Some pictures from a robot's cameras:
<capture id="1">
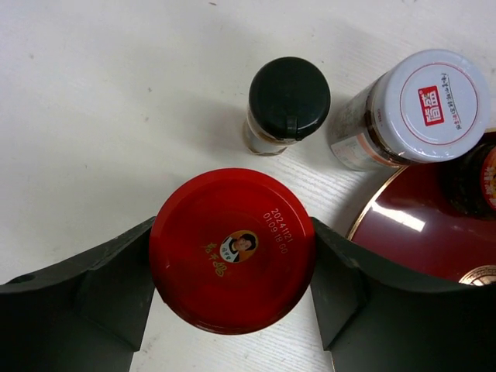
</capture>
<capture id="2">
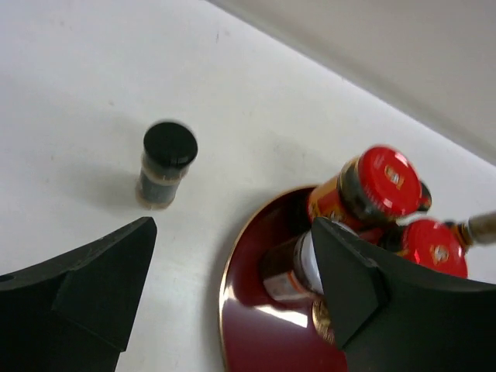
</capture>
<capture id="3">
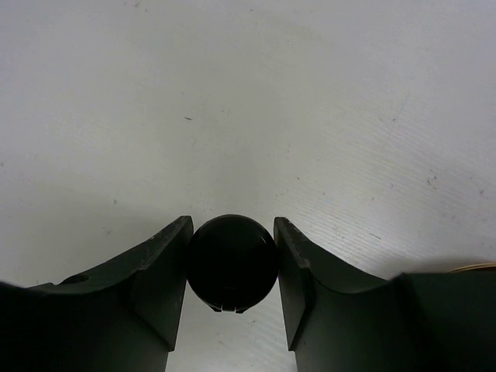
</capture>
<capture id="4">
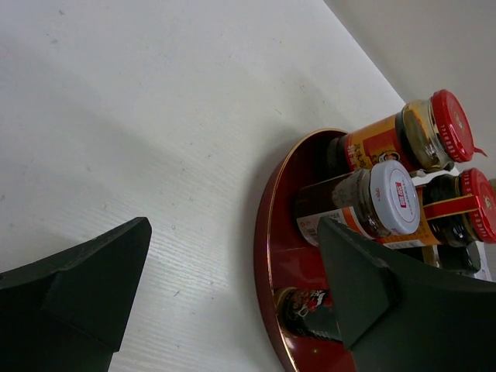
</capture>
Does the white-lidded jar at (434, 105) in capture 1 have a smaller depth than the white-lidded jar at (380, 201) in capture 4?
yes
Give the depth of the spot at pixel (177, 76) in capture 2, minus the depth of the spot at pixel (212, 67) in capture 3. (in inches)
5 inches
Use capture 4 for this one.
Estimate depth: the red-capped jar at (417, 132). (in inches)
about 10 inches
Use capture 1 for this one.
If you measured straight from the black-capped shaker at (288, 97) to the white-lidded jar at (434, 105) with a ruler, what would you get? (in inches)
about 3 inches
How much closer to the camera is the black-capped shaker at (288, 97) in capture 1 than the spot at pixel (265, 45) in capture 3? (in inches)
5 inches
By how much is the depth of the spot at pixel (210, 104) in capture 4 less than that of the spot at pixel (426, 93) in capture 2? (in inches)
11 inches
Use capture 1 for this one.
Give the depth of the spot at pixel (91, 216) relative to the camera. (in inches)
about 10 inches
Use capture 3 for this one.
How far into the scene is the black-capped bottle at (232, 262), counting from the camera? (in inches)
about 5 inches
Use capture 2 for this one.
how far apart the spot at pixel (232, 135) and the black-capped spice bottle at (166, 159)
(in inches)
about 7 inches
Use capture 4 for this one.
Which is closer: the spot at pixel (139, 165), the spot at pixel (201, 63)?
the spot at pixel (139, 165)
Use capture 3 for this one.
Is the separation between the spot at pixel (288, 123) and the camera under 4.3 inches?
no
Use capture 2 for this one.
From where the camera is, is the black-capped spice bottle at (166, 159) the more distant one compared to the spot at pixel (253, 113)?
no
